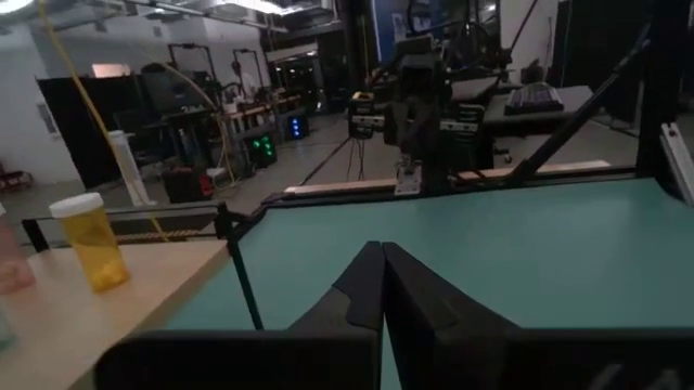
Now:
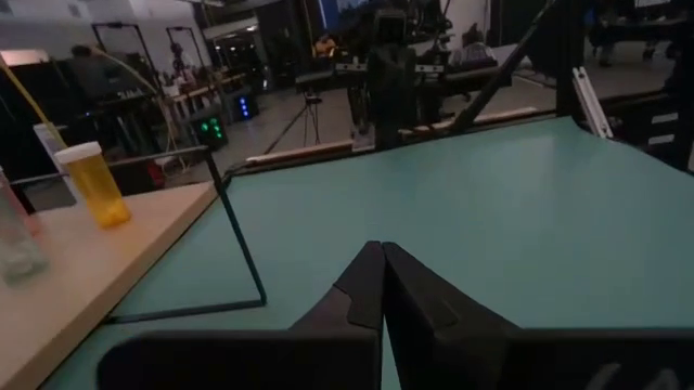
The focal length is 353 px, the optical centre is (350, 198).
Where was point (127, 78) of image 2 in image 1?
[192, 94]
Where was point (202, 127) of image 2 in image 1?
[254, 144]
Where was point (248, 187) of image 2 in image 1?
[281, 222]
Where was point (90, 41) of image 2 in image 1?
[165, 59]
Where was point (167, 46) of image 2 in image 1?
[231, 66]
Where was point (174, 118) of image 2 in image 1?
[229, 134]
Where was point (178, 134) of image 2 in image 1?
[231, 149]
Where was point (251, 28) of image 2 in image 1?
[311, 53]
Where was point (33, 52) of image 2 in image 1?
[118, 66]
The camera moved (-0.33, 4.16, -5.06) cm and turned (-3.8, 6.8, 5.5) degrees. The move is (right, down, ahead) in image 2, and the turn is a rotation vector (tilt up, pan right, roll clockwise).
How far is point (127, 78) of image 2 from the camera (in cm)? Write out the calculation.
In image 1: (192, 94)
Lens distortion: small
Without the rotation = (192, 94) rotated by (3.8, -6.8, -5.5) degrees = (123, 79)
Parallax in x = 123 − 127 = -4 px, too small to triangulate
Depth ≈ 422.9 cm
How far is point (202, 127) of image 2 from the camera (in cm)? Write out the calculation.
In image 1: (254, 144)
Lens distortion: small
Without the rotation = (254, 144) rotated by (3.8, -6.8, -5.5) degrees = (200, 129)
Parallax in x = 200 − 202 = -2 px, too small to triangulate
Depth ≈ 493.3 cm
